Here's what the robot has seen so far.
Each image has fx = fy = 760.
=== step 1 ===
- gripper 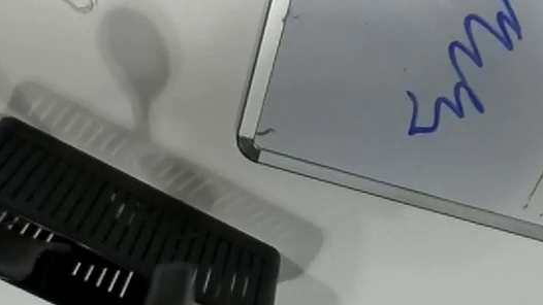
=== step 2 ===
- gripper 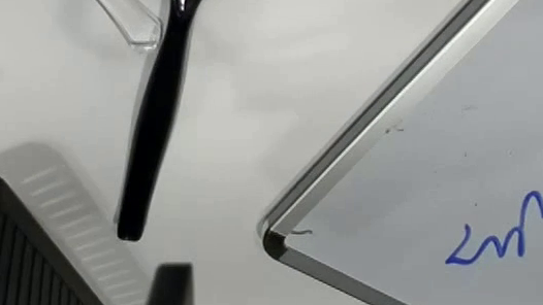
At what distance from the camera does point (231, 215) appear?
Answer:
0.475 metres
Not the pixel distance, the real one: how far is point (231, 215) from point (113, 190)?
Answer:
0.075 metres
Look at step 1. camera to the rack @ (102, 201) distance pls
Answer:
0.565 metres
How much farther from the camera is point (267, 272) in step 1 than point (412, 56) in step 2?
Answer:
0.174 metres
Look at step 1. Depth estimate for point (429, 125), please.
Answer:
0.562 metres
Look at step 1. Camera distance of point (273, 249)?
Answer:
0.629 metres
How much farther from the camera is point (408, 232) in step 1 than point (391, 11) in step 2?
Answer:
0.203 metres
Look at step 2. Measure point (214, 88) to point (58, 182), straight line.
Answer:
0.112 metres
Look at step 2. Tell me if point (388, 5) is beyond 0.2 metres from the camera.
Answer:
Yes
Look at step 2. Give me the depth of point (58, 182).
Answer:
0.446 metres
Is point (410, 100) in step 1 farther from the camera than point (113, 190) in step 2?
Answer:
Yes
